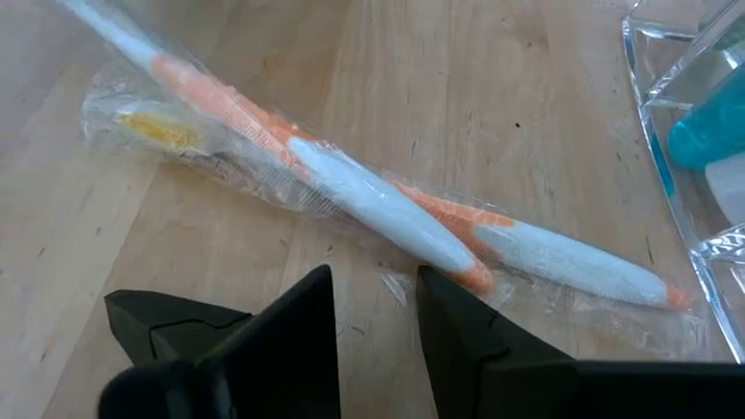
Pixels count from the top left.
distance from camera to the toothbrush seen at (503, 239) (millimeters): 109
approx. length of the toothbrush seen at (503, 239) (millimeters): 79
